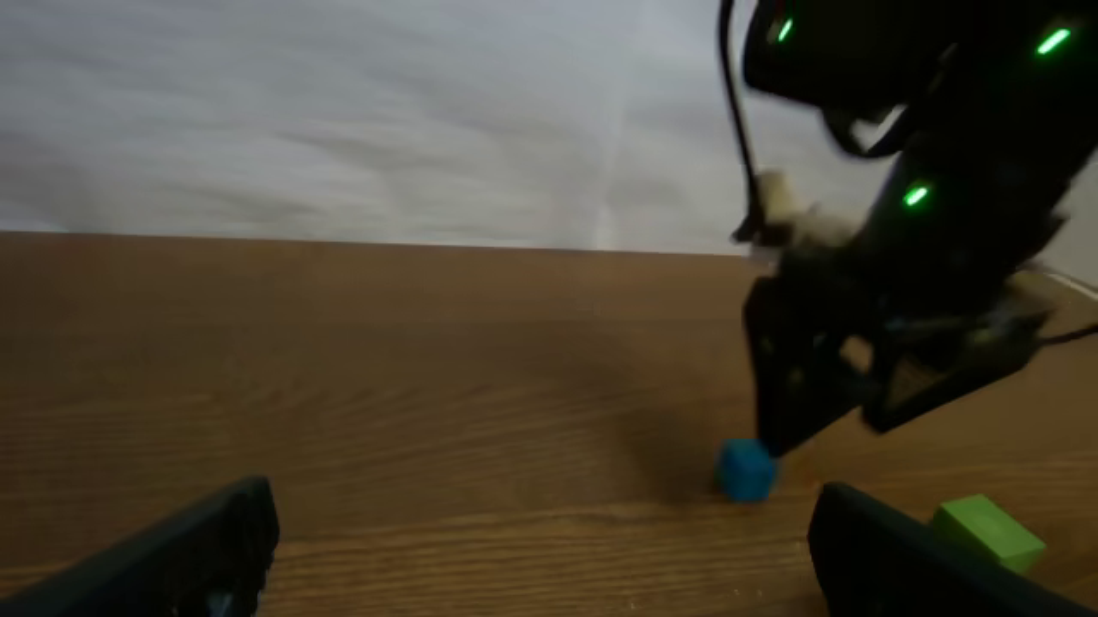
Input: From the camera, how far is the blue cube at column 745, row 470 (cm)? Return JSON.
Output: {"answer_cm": 35.0}
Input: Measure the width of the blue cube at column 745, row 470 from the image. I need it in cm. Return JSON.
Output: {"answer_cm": 3.8}
